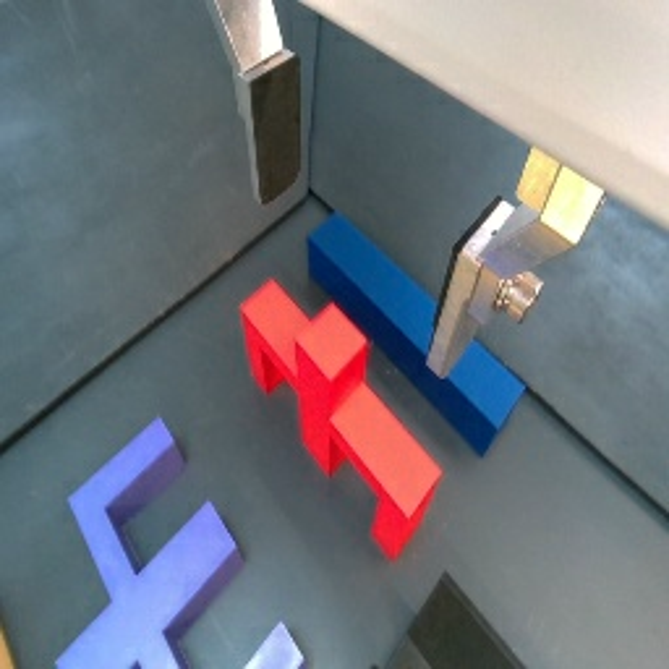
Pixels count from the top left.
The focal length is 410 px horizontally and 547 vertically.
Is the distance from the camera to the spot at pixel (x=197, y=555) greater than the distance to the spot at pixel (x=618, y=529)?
no
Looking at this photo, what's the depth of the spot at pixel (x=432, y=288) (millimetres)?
373 mm.
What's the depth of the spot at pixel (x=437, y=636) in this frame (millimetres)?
It's 240 mm away.
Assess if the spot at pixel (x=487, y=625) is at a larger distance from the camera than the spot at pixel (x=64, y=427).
no
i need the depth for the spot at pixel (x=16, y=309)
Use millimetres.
306 mm from the camera.
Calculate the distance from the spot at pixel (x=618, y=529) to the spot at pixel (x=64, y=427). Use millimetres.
Estimated: 420 mm.
